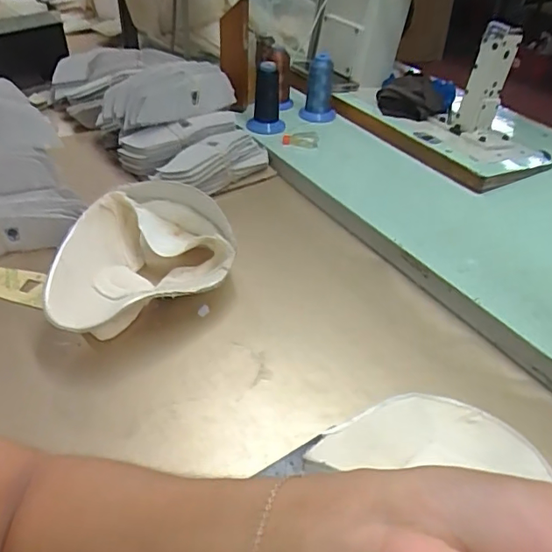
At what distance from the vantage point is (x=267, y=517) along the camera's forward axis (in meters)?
0.203

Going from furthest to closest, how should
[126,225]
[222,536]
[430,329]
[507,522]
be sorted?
[126,225], [430,329], [222,536], [507,522]

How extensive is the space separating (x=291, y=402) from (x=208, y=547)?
0.317 metres

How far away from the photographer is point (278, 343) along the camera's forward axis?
59.1 cm

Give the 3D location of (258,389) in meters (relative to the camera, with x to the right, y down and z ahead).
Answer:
(-0.017, 0.115, 0.536)

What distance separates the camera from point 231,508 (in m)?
0.217

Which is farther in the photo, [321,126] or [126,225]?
[321,126]

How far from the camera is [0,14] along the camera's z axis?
0.994 meters

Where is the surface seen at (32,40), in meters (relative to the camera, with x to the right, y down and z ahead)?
(-0.496, -0.480, 1.078)

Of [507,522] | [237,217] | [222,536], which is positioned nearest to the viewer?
[507,522]

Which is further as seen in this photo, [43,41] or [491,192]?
[43,41]

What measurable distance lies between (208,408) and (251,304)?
0.566ft

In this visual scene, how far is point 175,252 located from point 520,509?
533 mm

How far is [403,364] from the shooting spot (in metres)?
0.558

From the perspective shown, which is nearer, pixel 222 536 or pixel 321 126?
pixel 222 536

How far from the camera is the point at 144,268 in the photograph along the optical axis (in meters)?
0.683

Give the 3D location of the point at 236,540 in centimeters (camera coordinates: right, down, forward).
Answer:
(-1.5, 10.2, 20.4)

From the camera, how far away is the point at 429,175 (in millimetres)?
824

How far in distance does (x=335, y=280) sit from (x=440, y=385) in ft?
0.669

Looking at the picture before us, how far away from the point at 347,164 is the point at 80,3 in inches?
41.47

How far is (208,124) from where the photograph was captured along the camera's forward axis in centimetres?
86.1

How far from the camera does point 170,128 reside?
0.819 m

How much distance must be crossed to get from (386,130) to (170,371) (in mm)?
586
